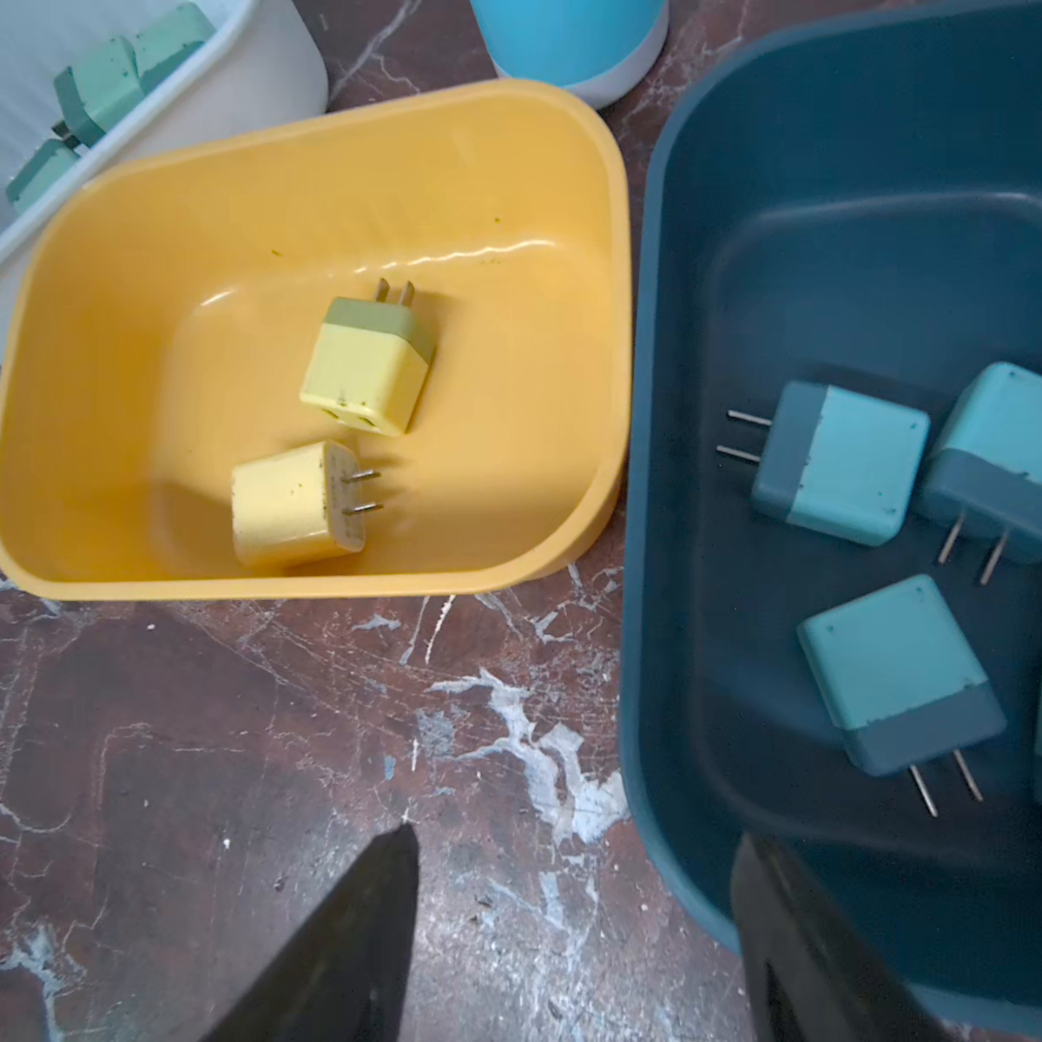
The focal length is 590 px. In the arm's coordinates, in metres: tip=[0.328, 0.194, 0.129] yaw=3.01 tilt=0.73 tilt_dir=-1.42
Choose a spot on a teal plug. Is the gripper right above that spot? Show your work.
Teal plug: pixel (837, 461)
Spot straight below the gripper: (627, 793)
Gap right in the picture: about 0.064 m
Gap up in the picture: about 0.089 m
Picture right, in the arm's axes = (cos(yaw), sin(yaw)) = (cos(3.01), sin(3.01)) = (-0.991, 0.131)
Picture up, in the arm's axes = (-sin(yaw), cos(yaw)) = (-0.131, -0.991)
Move = gap right * picture right + gap up * picture up = 0.064 * (-0.991, 0.131) + 0.089 * (-0.131, -0.991) = (-0.075, -0.080) m
New position = tip + move = (0.328, 0.194) + (-0.075, -0.080) = (0.253, 0.114) m
Distance to move = sqrt((-0.075)^2 + (-0.080)^2) = 0.110 m
Lined up (within 0.02 m)? 0.110 >= 0.02, so no
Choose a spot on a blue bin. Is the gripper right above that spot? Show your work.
Blue bin: pixel (947, 189)
Spot straight below the gripper: (627, 793)
Gap right in the picture: about 0.114 m
Gap up in the picture: about 0.191 m
Picture right, in the arm's axes = (cos(yaw), sin(yaw)) = (cos(3.01), sin(3.01)) = (-0.991, 0.131)
Picture up, in the arm's axes = (-sin(yaw), cos(yaw)) = (-0.131, -0.991)
Move = gap right * picture right + gap up * picture up = 0.114 * (-0.991, 0.131) + 0.191 * (-0.131, -0.991) = (-0.138, -0.174) m
New position = tip + move = (0.328, 0.194) + (-0.138, -0.174) = (0.190, 0.020) m
Distance to move = sqrt((-0.138)^2 + (-0.174)^2) = 0.222 m
Lined up (within 0.02 m)? 0.222 >= 0.02, so no
